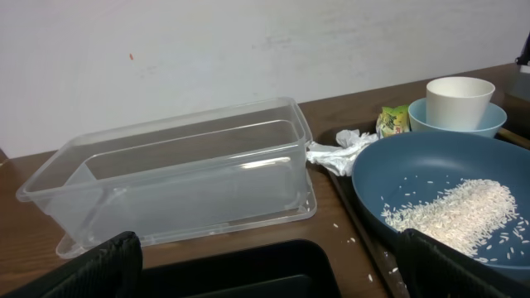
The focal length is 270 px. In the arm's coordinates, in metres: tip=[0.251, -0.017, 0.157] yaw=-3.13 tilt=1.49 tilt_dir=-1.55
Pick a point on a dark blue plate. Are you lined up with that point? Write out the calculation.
Dark blue plate: at (414, 166)
Spot straight below the gripper: below the picture
Offset right in the picture ≈ 0.177 m
Offset up in the picture ≈ 0.223 m
Picture right, in the arm's axes = (cos(yaw), sin(yaw)) = (cos(-3.13), sin(-3.13)) = (-1.000, -0.012)
Picture up, in the arm's axes = (-sin(yaw), cos(yaw)) = (0.012, -1.000)
Move = offset right × picture right + offset up × picture up = 0.177 × (-1.000, -0.012) + 0.223 × (0.012, -1.000) = (-0.174, -0.225) m
Target = tip + move = (0.251, -0.017) + (-0.174, -0.225) = (0.077, -0.242) m
Distance to move = √((-0.174)² + (-0.225)²) = 0.284 m
Lined up (within 0.02 m)? 0.284 ≥ 0.02, so no
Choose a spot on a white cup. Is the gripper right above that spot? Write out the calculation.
White cup: at (460, 99)
Spot straight below the gripper: below the picture
Offset right in the picture ≈ 0.235 m
Offset up in the picture ≈ 0.251 m
Picture right, in the arm's axes = (cos(yaw), sin(yaw)) = (cos(-3.13), sin(-3.13)) = (-1.000, -0.012)
Picture up, in the arm's axes = (-sin(yaw), cos(yaw)) = (0.012, -1.000)
Move = offset right × picture right + offset up × picture up = 0.235 × (-1.000, -0.012) + 0.251 × (0.012, -1.000) = (-0.232, -0.254) m
Target = tip + move = (0.251, -0.017) + (-0.232, -0.254) = (0.019, -0.271) m
Distance to move = √((-0.232)² + (-0.254)²) = 0.344 m
Lined up (within 0.02 m)? 0.344 ≥ 0.02, so no
